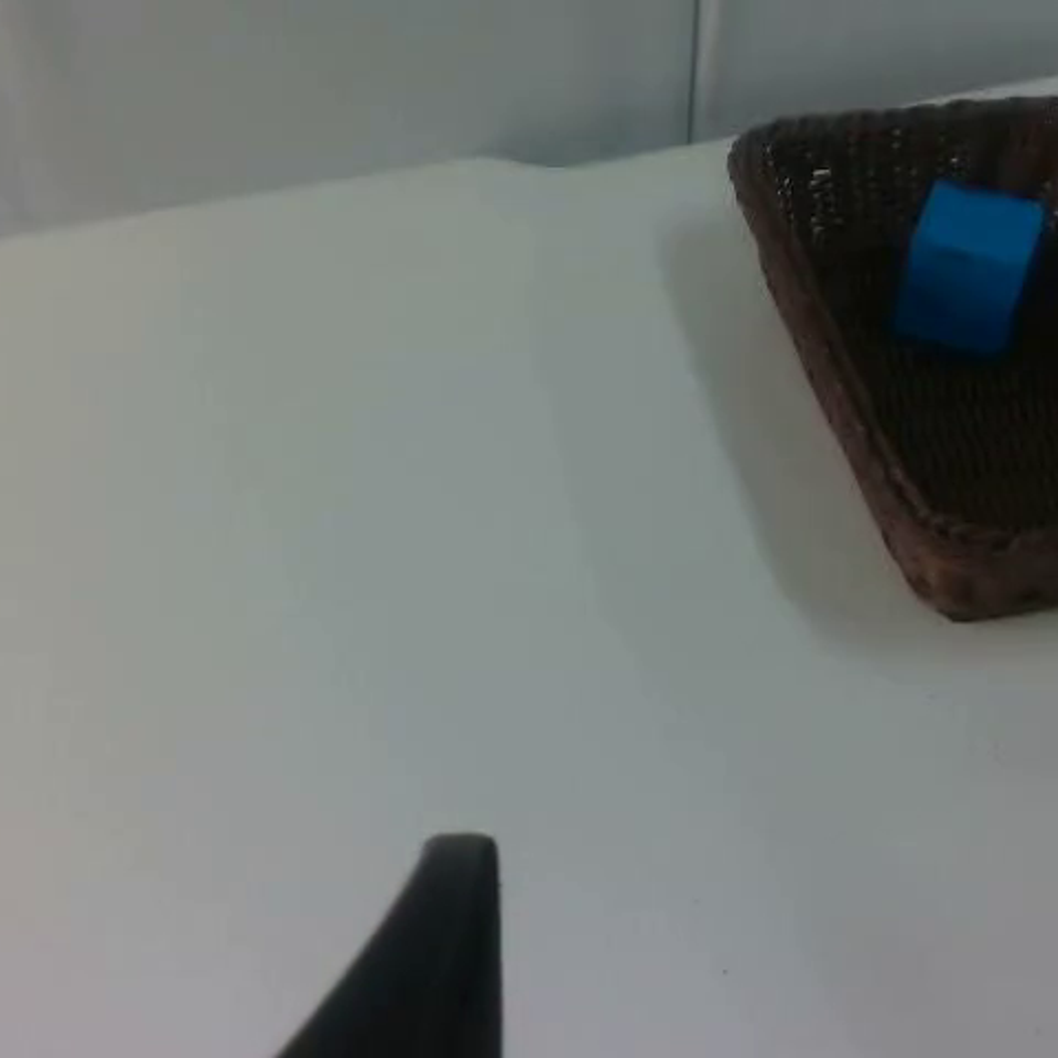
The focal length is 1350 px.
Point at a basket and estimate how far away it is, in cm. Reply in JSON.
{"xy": [992, 446], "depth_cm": 58.3}
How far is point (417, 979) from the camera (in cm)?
11.7
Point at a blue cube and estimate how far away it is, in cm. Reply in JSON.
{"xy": [970, 265], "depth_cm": 57.8}
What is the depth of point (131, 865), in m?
0.461
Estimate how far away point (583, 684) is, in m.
0.510
